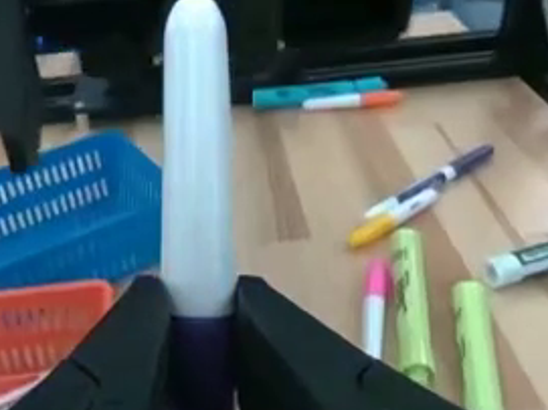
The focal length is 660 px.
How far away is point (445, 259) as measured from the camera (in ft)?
1.476

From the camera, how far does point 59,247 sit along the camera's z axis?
1.257 ft

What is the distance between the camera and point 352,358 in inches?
3.10

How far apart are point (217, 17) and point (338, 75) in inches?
21.60

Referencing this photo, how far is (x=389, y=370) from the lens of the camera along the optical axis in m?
0.077

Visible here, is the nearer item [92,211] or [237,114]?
[92,211]

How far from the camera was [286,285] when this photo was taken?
0.430 m

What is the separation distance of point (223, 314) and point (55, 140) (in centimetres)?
53.6

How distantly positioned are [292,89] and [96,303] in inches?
13.38

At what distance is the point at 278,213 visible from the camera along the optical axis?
0.495 metres

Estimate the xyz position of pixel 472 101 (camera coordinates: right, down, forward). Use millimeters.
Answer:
(171, -92, 625)

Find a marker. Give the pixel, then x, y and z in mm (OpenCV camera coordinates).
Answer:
[197, 148], at (-12, -9, 102)

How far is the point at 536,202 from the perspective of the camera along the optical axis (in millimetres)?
498

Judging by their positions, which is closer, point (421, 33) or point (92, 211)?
point (92, 211)

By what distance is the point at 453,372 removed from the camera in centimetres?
37.2

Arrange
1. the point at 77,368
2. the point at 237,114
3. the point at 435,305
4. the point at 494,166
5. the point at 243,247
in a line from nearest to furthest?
the point at 77,368 → the point at 435,305 → the point at 243,247 → the point at 494,166 → the point at 237,114

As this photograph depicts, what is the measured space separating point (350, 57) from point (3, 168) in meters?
0.364

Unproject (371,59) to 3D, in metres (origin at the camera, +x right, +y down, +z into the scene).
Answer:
(0.090, -0.142, 0.666)
